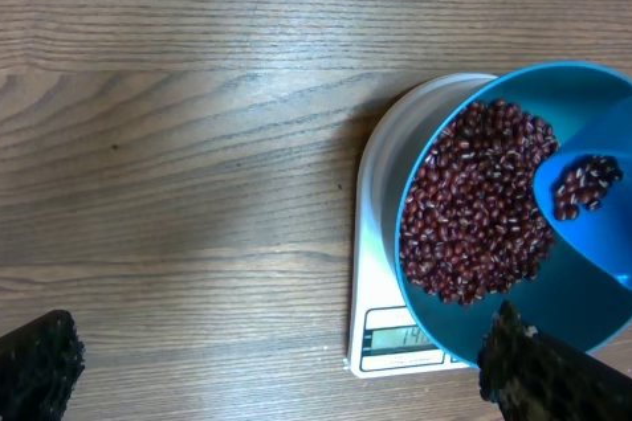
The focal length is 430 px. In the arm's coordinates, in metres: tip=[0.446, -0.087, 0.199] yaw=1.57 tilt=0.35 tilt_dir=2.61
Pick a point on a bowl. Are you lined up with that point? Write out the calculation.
Bowl: pixel (573, 302)
Going straight down, the gripper lands at: (233, 187)
Error right in the image ≈ 0.204 m
Error up in the image ≈ -0.063 m
Image right, in the arm's axes = (cos(yaw), sin(yaw)) = (cos(1.57), sin(1.57)) = (0.001, 1.000)
Image up, in the arm's axes = (-sin(yaw), cos(yaw)) = (-1.000, 0.001)
Move = error right * image right + error up * image up = 0.204 * (0.001, 1.000) + (-0.063) * (-1.000, 0.001) = (0.063, 0.204) m
New position = tip + move = (0.446, -0.087) + (0.063, 0.204) = (0.509, 0.117) m
Length of the move = sqrt(0.063^2 + 0.204^2) = 0.214 m
Lined up (within 0.02 m)? 0.214 >= 0.02, so no
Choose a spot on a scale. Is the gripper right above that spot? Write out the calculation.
Scale: pixel (390, 347)
Going straight down, the gripper lands at: (233, 187)
Error right in the image ≈ 0.113 m
Error up in the image ≈ -0.120 m
Image right, in the arm's axes = (cos(yaw), sin(yaw)) = (cos(1.57), sin(1.57)) = (0.001, 1.000)
Image up, in the arm's axes = (-sin(yaw), cos(yaw)) = (-1.000, 0.001)
Move = error right * image right + error up * image up = 0.113 * (0.001, 1.000) + (-0.120) * (-1.000, 0.001) = (0.120, 0.113) m
New position = tip + move = (0.446, -0.087) + (0.120, 0.113) = (0.566, 0.026) m
Length of the move = sqrt(0.120^2 + 0.113^2) = 0.165 m
Lined up (within 0.02 m)? 0.165 >= 0.02, so no
